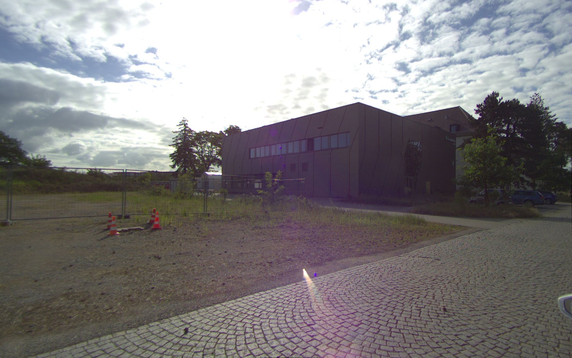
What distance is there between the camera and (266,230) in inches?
368

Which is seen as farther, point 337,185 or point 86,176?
point 86,176

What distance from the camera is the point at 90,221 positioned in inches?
406

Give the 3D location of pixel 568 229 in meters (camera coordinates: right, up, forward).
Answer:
(10.02, -1.65, 10.50)

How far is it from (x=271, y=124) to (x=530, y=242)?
36699 mm

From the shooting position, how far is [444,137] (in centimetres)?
4662

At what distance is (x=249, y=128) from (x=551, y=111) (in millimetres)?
79354

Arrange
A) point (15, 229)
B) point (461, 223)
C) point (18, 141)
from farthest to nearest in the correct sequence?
point (18, 141), point (461, 223), point (15, 229)

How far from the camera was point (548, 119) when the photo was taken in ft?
242

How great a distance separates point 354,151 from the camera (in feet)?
103

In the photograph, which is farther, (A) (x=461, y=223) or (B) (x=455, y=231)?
(A) (x=461, y=223)

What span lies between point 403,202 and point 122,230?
65.7 feet

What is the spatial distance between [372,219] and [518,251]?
581cm

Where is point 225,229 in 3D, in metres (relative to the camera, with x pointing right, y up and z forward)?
(-1.99, -1.48, 9.29)

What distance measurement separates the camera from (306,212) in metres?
15.2

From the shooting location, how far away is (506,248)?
7115 mm

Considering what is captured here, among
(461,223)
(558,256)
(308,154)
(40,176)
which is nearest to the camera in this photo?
(558,256)

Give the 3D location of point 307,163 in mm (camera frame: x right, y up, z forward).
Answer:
(2361, 2078, 37068)

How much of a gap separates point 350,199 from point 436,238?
1798 cm

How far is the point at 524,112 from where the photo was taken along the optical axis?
49083 millimetres

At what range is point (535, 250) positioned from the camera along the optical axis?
6.88 meters

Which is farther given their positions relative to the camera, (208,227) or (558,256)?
(208,227)

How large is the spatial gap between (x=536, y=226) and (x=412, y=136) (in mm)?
30414
